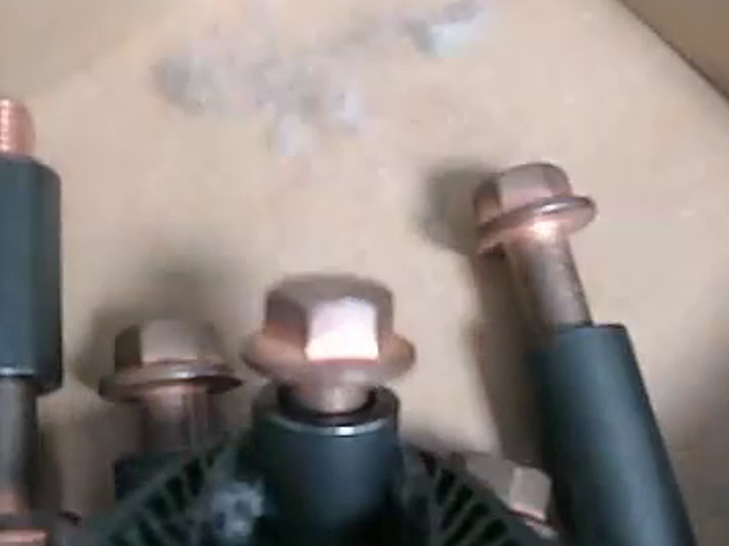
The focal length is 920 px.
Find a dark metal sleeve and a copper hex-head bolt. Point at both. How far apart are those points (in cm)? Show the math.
Dark metal sleeve: pixel (602, 446), depth ≈ 13.4 cm
Copper hex-head bolt: pixel (329, 343), depth ≈ 10.2 cm
Gap in the image plane ≈ 4.2 cm
Depth gap = 13.4 − 10.2 = 3.2 cm
Distance = √(gap in the image plane² + depth gap²) = √(4.2² + 3.2²) = 5.3 cm
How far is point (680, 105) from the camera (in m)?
0.17
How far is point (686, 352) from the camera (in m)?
0.16
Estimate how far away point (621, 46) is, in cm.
17.5
